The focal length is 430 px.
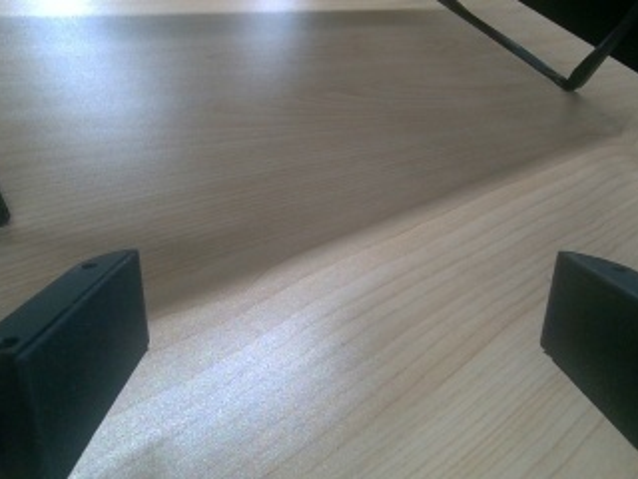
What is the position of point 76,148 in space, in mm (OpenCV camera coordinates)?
(-106, -40, 187)

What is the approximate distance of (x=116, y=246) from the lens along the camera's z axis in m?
0.161

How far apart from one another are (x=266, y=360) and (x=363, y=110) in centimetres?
18.0

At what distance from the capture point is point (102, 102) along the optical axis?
211 millimetres

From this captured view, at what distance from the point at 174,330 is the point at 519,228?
18.6 cm

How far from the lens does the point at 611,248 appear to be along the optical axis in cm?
24.8

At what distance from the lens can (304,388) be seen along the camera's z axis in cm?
14.6

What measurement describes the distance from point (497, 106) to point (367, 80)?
0.346ft

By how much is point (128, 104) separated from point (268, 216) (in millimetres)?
96

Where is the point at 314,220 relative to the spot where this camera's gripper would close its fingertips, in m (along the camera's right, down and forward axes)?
(-0.009, -0.016, 0.085)

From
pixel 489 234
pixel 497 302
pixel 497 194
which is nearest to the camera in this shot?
pixel 497 302

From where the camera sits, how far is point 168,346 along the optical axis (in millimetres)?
143

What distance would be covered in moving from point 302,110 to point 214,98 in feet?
0.165

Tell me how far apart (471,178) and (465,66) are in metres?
0.153

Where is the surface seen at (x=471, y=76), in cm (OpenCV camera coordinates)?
(12.3, -13.1, 35.2)

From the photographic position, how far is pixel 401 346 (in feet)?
0.549

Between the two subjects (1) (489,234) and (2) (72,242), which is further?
(1) (489,234)

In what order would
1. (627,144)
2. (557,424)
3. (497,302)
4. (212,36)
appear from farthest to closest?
(627,144), (212,36), (497,302), (557,424)

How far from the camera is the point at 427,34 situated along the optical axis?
1.262 ft

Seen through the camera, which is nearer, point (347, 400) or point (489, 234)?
point (347, 400)

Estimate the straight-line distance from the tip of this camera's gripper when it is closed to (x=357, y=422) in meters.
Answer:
0.061

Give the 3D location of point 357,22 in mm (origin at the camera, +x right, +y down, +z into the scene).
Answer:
(32, -179, 358)

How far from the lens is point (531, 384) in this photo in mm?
173

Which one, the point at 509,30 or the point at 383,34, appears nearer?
the point at 383,34

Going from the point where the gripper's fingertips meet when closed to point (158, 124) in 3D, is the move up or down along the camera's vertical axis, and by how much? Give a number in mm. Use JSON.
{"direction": "up", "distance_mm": 64}

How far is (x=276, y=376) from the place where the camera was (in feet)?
0.480

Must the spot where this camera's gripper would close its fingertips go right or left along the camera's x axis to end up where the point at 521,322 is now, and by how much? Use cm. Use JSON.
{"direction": "right", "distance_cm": 8.3}
